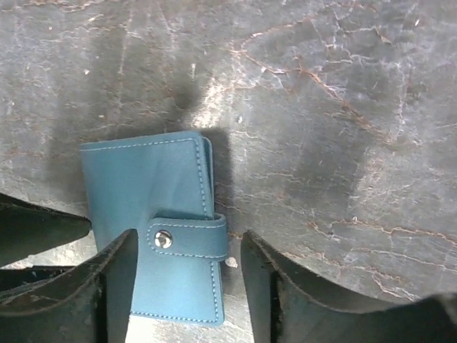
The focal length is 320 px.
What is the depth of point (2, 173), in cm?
23.1
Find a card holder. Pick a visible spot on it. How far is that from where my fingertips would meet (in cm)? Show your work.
Where the fingertips would meet: at (188, 237), depth ~ 14.9 cm
Card holder: at (149, 183), depth ~ 16.6 cm
Ahead = object depth - fingertip depth = 16.6 - 14.9 = 1.7 cm
Right of the fingertips ~ -2.0 cm
Down from the fingertips ~ -2.6 cm
Distance = sqrt(ahead**2 + right**2 + down**2) = sqrt(1.7**2 + (-2.0)**2 + (-2.6)**2) = 3.7 cm
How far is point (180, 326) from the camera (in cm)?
20.7
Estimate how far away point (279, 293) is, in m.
0.089
